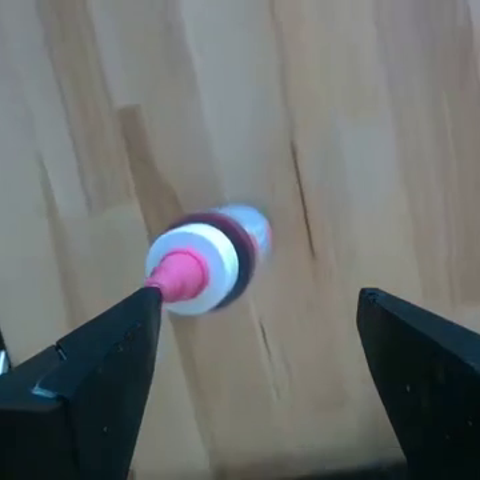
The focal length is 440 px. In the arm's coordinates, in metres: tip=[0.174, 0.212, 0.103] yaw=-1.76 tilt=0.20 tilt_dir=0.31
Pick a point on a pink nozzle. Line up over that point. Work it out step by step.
Pink nozzle: at (180, 274)
Going straight down, the gripper lands at: (269, 237)
Error right in the image ~ -0.024 m
Error up in the image ~ 0.008 m (measured in the arm's xy plane; from this camera angle, the point appears below the landing spot)
Image right, in the arm's axes = (cos(yaw), sin(yaw)) = (cos(-1.76), sin(-1.76)) = (-0.188, -0.982)
Image up, in the arm's axes = (-sin(yaw), cos(yaw)) = (0.982, -0.188)
Move = error right * image right + error up * image up = -0.024 * (-0.188, -0.982) + 0.008 * (0.982, -0.188) = (0.012, 0.022) m
Goal = tip + move = (0.174, 0.212) + (0.012, 0.022) = (0.186, 0.234) m
Length of the move = sqrt(0.012**2 + 0.022**2) = 0.025 m
Lined up already (within 0.02 m)? 0.025 >= 0.02, so no
